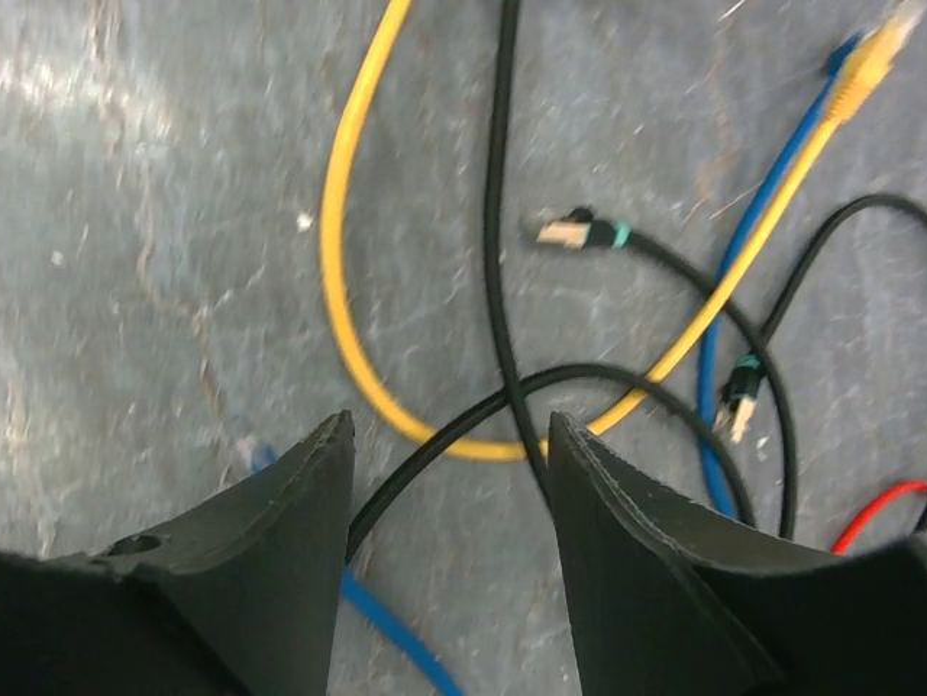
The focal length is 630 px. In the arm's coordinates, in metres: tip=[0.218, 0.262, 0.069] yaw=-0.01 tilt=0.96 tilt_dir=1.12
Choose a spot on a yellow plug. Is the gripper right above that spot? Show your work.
Yellow plug: at (871, 61)
Where the gripper would land: (361, 397)
Gap right in the picture ~ 0.174 m
Gap up in the picture ~ 0.118 m
Picture right, in the arm's axes = (cos(yaw), sin(yaw)) = (cos(-0.01), sin(-0.01)) = (1.000, -0.010)
Picture up, in the arm's axes = (-sin(yaw), cos(yaw)) = (0.010, 1.000)
Move = gap right * picture right + gap up * picture up = 0.174 * (1.000, -0.010) + 0.118 * (0.010, 1.000) = (0.175, 0.116) m
Target = tip + move = (0.218, 0.262) + (0.175, 0.116) = (0.393, 0.378) m
Distance to move = sqrt(0.175**2 + 0.116**2) = 0.210 m
Lined up (within 0.02 m)? 0.210 >= 0.02, so no
